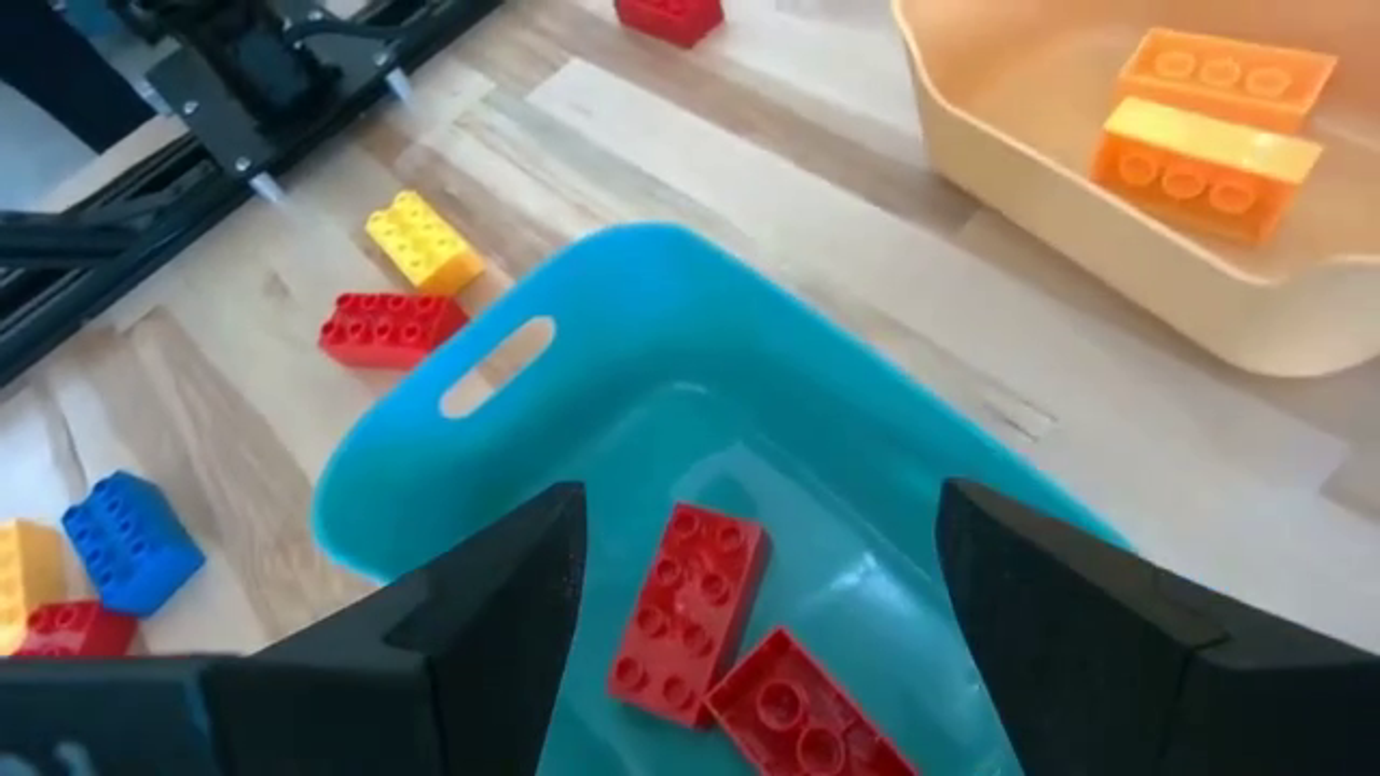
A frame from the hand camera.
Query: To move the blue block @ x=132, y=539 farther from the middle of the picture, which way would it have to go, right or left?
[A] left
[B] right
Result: A
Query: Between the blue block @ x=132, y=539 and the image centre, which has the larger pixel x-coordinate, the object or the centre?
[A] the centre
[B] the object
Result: A
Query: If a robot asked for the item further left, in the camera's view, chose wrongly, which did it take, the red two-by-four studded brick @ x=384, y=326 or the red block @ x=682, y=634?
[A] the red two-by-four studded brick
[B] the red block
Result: B
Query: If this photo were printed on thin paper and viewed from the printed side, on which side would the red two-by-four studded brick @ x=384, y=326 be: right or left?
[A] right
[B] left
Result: B
